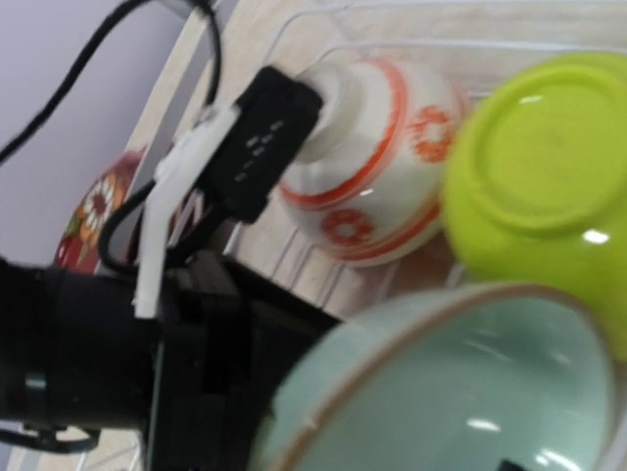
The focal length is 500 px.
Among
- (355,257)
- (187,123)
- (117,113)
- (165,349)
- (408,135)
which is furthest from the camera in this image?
(117,113)

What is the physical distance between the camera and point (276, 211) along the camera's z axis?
1.121ft

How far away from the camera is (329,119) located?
0.665 feet

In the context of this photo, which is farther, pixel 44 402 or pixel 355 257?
pixel 355 257

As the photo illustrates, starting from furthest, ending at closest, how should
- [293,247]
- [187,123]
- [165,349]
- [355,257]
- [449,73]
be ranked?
[187,123] > [293,247] > [449,73] > [355,257] > [165,349]

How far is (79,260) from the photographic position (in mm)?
420

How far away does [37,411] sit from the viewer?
0.144 meters

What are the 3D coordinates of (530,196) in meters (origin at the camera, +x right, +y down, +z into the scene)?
(0.067, -0.012, 0.143)

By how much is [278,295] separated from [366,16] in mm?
237

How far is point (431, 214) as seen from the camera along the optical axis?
21.0cm

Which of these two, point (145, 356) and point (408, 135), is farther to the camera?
point (408, 135)

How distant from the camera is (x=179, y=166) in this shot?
150 mm

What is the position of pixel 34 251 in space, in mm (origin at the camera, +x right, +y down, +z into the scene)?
(-344, 20, 581)

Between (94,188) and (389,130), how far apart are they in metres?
0.326

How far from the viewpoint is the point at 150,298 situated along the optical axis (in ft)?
0.514

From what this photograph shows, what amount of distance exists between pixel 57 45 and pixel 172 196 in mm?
526

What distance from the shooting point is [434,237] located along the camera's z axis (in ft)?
0.807

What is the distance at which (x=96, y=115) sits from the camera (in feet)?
1.959

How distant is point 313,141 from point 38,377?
137mm

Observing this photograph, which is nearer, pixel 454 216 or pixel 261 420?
pixel 261 420

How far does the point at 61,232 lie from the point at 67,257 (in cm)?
19.2

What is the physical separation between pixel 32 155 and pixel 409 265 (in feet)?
1.659

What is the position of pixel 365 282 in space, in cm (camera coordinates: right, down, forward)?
(3.1, 2.5, 26.9)
